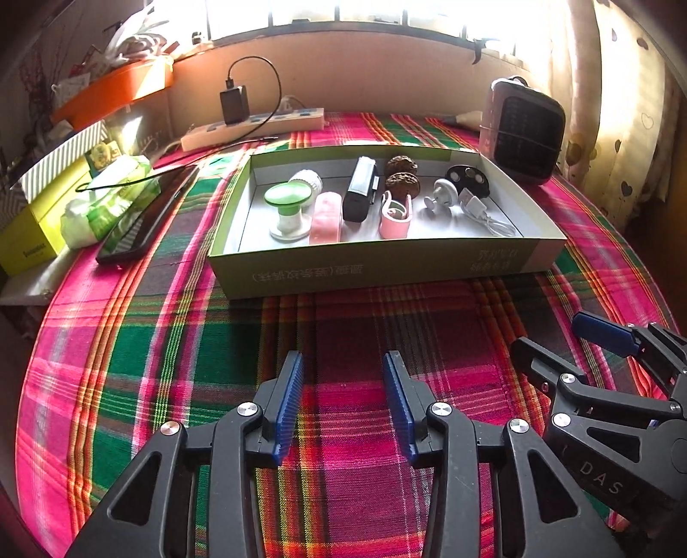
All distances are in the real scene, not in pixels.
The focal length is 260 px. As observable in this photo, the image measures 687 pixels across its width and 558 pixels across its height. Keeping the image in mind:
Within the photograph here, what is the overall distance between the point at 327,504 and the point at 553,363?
12.1 cm

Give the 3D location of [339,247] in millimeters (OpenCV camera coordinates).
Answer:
(-2, -21, 128)

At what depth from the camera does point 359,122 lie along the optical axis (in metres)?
0.402

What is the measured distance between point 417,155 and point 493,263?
0.144 meters

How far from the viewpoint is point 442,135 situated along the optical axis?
0.380 meters

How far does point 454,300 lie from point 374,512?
0.125m

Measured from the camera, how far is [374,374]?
0.124 m

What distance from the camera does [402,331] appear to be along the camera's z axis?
0.139 metres

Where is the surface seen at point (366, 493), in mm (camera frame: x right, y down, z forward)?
(10, 85, 88)

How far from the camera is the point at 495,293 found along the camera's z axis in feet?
0.511

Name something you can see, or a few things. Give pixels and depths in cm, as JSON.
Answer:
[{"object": "box", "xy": [387, 268], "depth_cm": 14.4}]

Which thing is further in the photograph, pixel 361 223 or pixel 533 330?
pixel 361 223

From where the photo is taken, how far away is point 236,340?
0.444 ft

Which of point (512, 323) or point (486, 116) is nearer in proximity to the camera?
point (512, 323)

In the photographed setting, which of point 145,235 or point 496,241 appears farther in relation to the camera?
point 145,235

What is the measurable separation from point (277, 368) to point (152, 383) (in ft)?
0.255

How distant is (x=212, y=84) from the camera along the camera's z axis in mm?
389

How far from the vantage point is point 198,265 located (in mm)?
172
